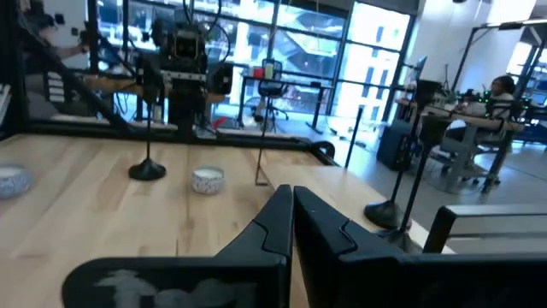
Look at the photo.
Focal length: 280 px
### Report the depth value at the spot at column 61, row 126.
A) 40.0 cm B) 66.4 cm
B)

### From the spot at column 44, row 169, how far is the spot at column 420, row 21?
A) 526.2 cm B) 252.5 cm C) 121.1 cm
A)

### From the camera, how far is the spot at column 44, row 169?
A) 49.2 cm B) 20.3 cm C) 13.1 cm D) 31.6 cm
A)

### Determine whether the spot at column 222, row 89 is positioned farther from the camera than the spot at column 324, row 20.
A) Yes B) No
B)

### depth from camera for the spot at column 420, row 21
A) 295.4 cm B) 440.8 cm
B)

### Looking at this photo, what's the depth of the spot at column 285, row 49?
A) 1723.4 cm B) 3498.6 cm C) 849.0 cm D) 418.2 cm
D)

### distance from camera to the spot at column 179, row 236?
A) 12.5 cm B) 21.8 cm C) 37.9 cm D) 65.8 cm
C)

